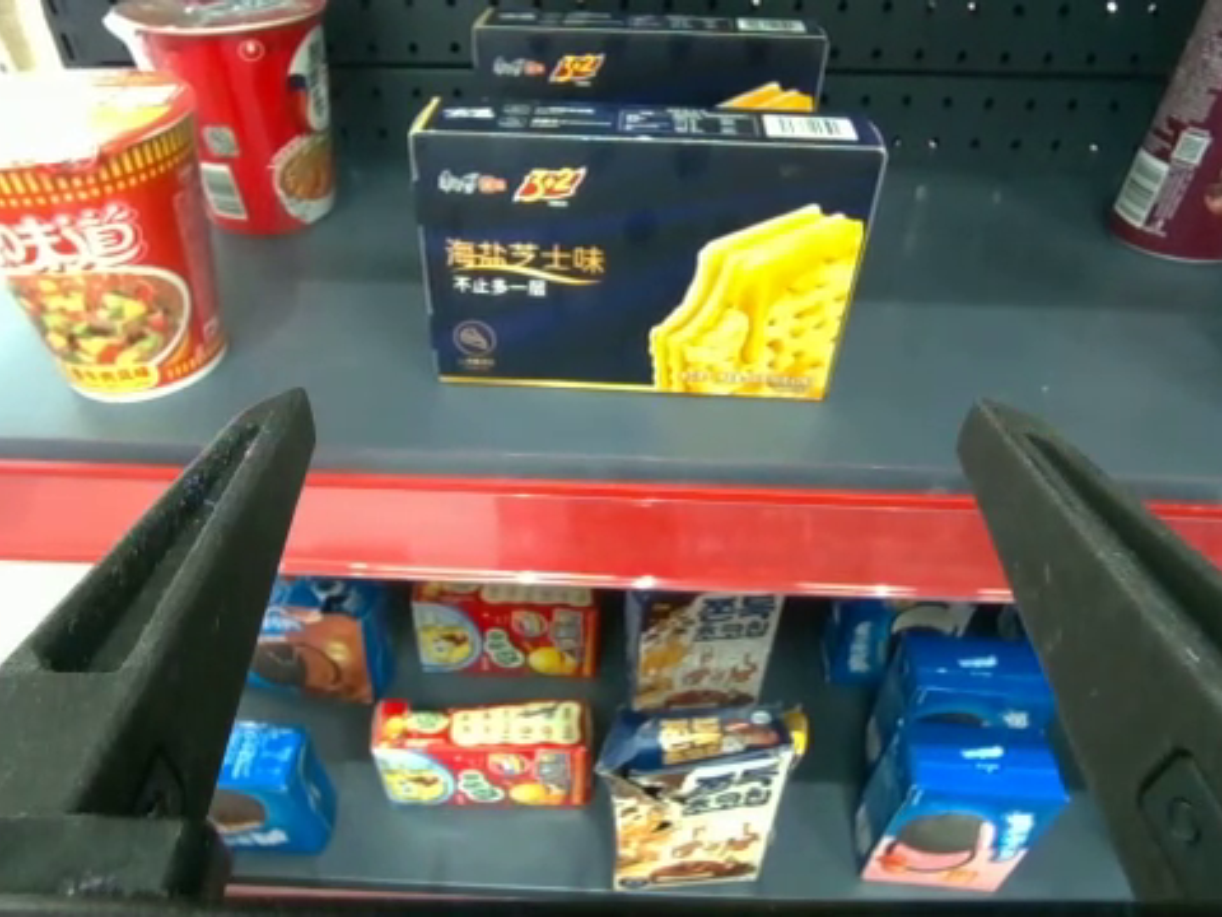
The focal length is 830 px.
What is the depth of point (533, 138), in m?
0.255
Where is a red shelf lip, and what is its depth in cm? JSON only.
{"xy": [403, 526], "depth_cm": 28.1}
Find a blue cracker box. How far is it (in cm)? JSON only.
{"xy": [640, 233], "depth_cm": 27.1}
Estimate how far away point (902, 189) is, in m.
0.450
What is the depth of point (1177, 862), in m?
0.079
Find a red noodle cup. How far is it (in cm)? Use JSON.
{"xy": [70, 156], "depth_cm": 24.6}
